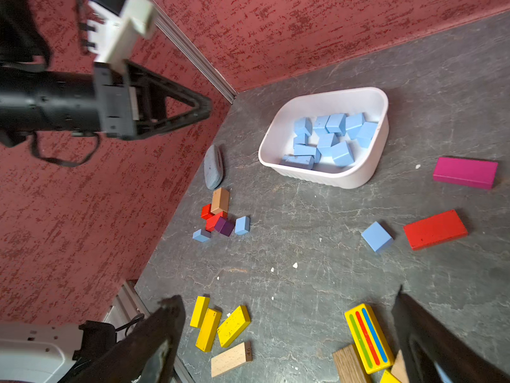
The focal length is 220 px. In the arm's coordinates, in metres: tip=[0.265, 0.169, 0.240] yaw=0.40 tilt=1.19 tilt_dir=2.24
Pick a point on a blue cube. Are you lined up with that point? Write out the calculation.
Blue cube: at (377, 237)
Spot straight below the gripper: (397, 341)
Offset right in the picture: about 0.010 m (measured parallel to the ground, though from here the point appears left of the landing spot)
Offset up in the picture: about 0.110 m
Picture right, in the arm's axes = (cos(yaw), sin(yaw)) = (cos(0.40), sin(0.40)) = (0.921, 0.389)
Picture up, in the arm's axes = (-sin(yaw), cos(yaw)) = (-0.389, 0.921)
Move = offset right * picture right + offset up * picture up = 0.010 * (0.921, 0.389) + 0.110 * (-0.389, 0.921) = (-0.034, 0.105) m
Target = tip + move = (0.265, 0.169) + (-0.034, 0.105) = (0.231, 0.274) m
Distance to move = sqrt((-0.034)^2 + 0.105^2) = 0.110 m
Lined up (within 0.02 m)? 0.110 >= 0.02, so no
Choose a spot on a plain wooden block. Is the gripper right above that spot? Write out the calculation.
Plain wooden block: at (233, 358)
Spot straight below the gripper: (397, 341)
Offset right in the picture: about -0.243 m
Offset up in the picture: about -0.016 m
Picture right, in the arm's axes = (cos(yaw), sin(yaw)) = (cos(0.40), sin(0.40)) = (0.921, 0.389)
Picture up, in the arm's axes = (-sin(yaw), cos(yaw)) = (-0.389, 0.921)
Move = offset right * picture right + offset up * picture up = -0.243 * (0.921, 0.389) + (-0.016) * (-0.389, 0.921) = (-0.218, -0.109) m
Target = tip + move = (0.265, 0.169) + (-0.218, -0.109) = (0.047, 0.060) m
Distance to move = sqrt((-0.218)^2 + (-0.109)^2) = 0.244 m
Lined up (within 0.02 m)? 0.244 >= 0.02, so no
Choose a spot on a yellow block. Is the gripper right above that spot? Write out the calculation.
Yellow block: at (235, 323)
Spot straight below the gripper: (397, 341)
Offset right in the picture: about -0.244 m
Offset up in the picture: about 0.028 m
Picture right, in the arm's axes = (cos(yaw), sin(yaw)) = (cos(0.40), sin(0.40)) = (0.921, 0.389)
Picture up, in the arm's axes = (-sin(yaw), cos(yaw)) = (-0.389, 0.921)
Move = offset right * picture right + offset up * picture up = -0.244 * (0.921, 0.389) + 0.028 * (-0.389, 0.921) = (-0.236, -0.069) m
Target = tip + move = (0.265, 0.169) + (-0.236, -0.069) = (0.029, 0.100) m
Distance to move = sqrt((-0.236)^2 + (-0.069)^2) = 0.246 m
Lined up (within 0.02 m)? 0.246 >= 0.02, so no
